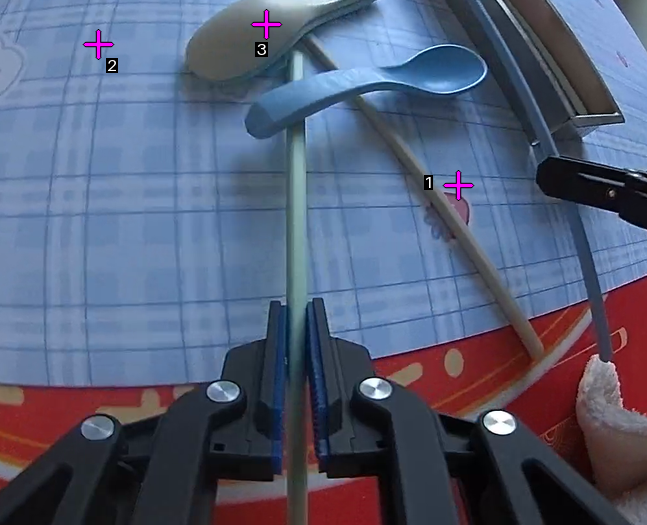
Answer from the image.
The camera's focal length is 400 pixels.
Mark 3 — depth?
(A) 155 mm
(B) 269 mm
A
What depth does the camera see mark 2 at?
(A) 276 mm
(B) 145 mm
B
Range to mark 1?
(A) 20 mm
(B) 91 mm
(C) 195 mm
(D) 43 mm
C
